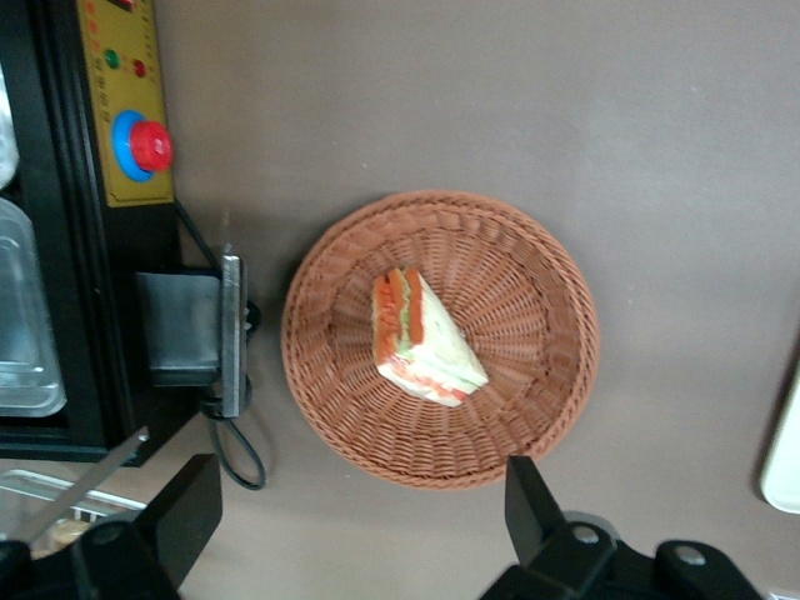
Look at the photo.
Operator: real length of the sandwich? Reply in plain English.
Robot: At full length, the sandwich measures close to 14.5 cm.
